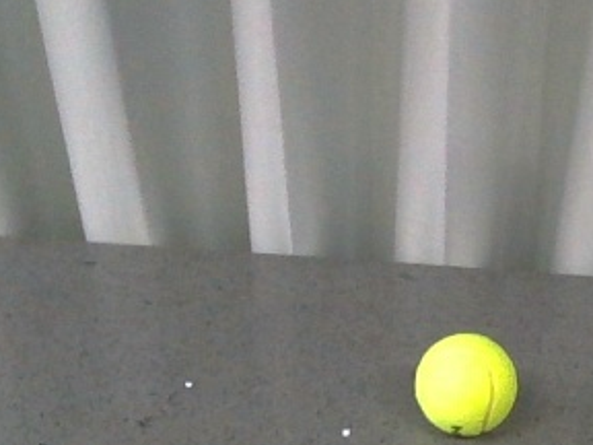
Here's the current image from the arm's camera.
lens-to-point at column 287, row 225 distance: 767mm
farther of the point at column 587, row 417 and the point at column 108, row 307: The point at column 108, row 307
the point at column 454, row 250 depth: 747mm
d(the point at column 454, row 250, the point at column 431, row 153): 96mm
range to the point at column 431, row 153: 710mm
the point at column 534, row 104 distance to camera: 699mm
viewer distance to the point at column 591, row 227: 714mm
